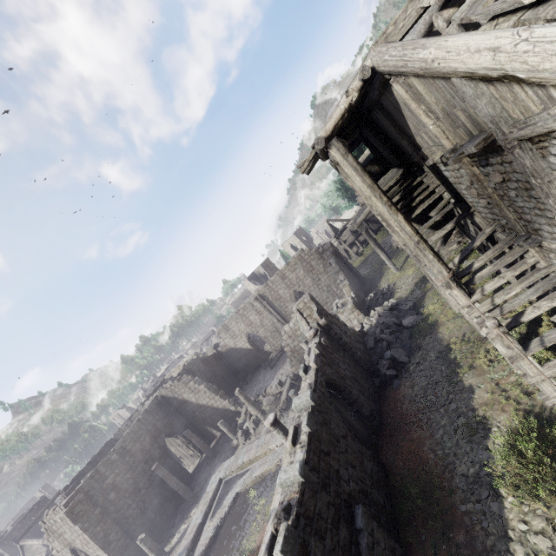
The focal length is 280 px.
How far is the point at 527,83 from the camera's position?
3834mm

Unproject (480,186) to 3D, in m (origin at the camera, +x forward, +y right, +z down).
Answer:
(7.09, 5.17, -2.34)

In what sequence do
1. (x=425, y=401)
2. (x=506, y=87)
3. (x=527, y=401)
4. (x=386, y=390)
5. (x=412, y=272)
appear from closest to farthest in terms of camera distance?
(x=506, y=87)
(x=527, y=401)
(x=425, y=401)
(x=386, y=390)
(x=412, y=272)

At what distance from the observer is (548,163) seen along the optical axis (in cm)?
459

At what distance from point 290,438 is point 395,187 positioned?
9.99m

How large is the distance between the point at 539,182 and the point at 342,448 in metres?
8.42

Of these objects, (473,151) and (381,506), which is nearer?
(473,151)

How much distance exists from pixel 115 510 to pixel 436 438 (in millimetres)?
22001

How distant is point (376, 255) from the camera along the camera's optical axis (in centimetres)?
3291

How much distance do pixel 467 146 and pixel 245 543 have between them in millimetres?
18029

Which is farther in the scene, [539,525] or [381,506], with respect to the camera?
[381,506]

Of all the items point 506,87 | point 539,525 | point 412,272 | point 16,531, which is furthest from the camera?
point 16,531

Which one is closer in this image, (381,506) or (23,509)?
(381,506)

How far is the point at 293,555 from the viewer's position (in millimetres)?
5461

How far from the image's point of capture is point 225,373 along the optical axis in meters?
34.6

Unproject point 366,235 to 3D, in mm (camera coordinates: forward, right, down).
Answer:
(22828, 7241, -3460)

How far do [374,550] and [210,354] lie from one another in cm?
3093

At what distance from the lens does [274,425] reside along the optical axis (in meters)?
11.4

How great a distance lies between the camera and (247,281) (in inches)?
2442

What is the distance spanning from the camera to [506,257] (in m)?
7.89

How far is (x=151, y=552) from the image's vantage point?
16938 millimetres

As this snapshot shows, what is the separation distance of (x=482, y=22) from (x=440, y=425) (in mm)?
14077

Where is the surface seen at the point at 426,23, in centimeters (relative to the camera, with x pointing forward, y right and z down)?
(870, 466, -798)
